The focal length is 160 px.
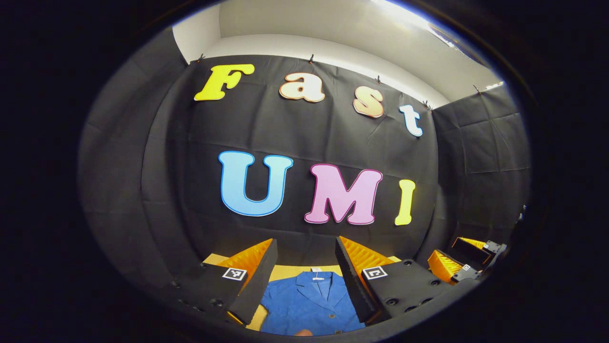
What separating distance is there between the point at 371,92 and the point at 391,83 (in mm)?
316

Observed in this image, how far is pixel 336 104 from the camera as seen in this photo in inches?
27.00

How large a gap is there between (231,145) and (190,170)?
284mm

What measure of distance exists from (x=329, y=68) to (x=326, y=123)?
18.38 inches

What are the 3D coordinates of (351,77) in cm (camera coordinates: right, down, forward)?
(28.5, -67.1, 70.3)

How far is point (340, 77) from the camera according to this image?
0.699 meters

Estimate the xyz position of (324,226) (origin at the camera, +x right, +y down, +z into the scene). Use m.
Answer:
(0.095, 0.269, 0.662)

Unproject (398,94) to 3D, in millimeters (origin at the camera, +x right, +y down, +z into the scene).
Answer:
(621, -602, 715)

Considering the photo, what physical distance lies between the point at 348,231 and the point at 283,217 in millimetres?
320

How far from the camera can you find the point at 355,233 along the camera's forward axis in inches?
26.06

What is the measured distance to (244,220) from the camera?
0.641 m

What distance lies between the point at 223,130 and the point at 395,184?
91.2 cm

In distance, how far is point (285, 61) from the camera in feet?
2.254

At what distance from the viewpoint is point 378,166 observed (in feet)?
2.229

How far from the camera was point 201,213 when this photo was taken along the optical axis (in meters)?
0.627

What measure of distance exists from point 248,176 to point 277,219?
25.3 cm

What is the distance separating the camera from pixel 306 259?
0.656m

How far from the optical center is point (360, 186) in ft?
2.192
